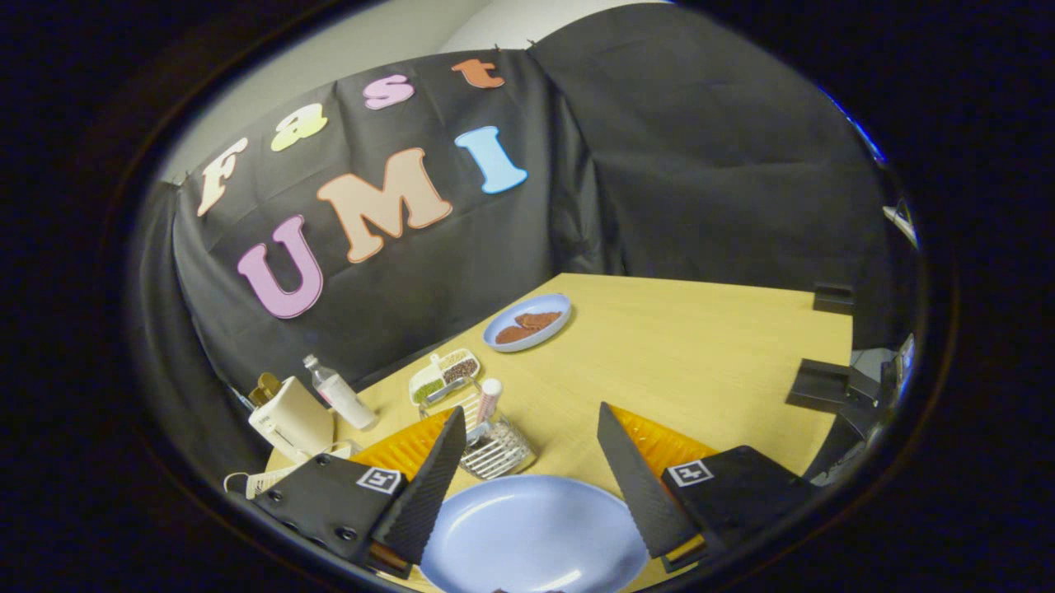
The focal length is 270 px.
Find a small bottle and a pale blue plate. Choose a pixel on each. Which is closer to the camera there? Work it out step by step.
Small bottle: pixel (327, 381), depth ≈ 37.0 cm
Pale blue plate: pixel (547, 303), depth ≈ 62.4 cm
Compare the depths: 37.0 < 62.4
Closer: small bottle
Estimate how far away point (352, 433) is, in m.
0.414
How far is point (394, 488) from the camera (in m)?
0.060
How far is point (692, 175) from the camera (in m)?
0.627
